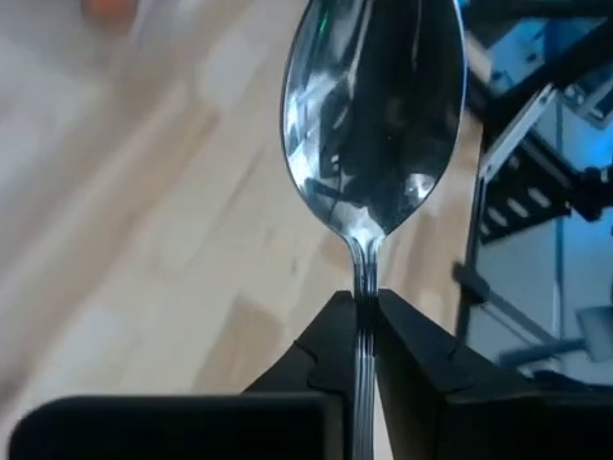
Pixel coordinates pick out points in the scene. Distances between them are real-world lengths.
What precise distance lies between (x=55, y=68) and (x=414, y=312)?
0.343 meters

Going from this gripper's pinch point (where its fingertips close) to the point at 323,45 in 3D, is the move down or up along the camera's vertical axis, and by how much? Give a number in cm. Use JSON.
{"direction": "up", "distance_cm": 6.1}

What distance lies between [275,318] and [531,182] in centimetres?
54.4

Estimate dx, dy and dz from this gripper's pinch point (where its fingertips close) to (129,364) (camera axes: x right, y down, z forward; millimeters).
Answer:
(-131, 67, 164)

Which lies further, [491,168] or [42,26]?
[491,168]

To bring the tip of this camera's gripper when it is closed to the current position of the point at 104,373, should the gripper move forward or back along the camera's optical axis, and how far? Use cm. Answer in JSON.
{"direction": "forward", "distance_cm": 15.5}

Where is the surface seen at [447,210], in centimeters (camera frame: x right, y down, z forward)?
(17.7, -2.5, 50.8)

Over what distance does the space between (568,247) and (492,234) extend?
184.4cm

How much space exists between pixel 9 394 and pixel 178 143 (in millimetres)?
207

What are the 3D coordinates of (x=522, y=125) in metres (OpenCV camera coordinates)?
(0.303, -0.146, 0.562)

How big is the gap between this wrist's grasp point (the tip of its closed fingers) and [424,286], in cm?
35.0

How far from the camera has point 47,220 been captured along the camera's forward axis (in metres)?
0.280

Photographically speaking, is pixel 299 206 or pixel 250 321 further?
pixel 299 206

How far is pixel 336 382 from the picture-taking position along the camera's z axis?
6.0 centimetres

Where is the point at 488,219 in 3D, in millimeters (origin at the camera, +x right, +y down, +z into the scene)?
(343, -20, 760)

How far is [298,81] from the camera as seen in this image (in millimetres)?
92

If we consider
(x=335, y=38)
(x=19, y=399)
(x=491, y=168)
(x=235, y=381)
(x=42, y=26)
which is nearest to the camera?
(x=335, y=38)

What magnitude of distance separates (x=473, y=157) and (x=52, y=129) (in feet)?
1.665

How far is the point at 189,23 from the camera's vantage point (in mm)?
405

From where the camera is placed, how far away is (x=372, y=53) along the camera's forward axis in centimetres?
9.2

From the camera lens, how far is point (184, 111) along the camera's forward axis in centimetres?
36.5

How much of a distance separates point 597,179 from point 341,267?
54.2 centimetres

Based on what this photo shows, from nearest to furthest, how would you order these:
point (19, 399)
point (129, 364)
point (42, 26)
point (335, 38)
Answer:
point (335, 38) → point (19, 399) → point (129, 364) → point (42, 26)

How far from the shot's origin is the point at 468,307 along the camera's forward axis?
461 millimetres

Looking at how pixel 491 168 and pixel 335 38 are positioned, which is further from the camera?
pixel 491 168

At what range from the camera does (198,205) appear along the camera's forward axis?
33.9cm

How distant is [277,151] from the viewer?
1.322 ft
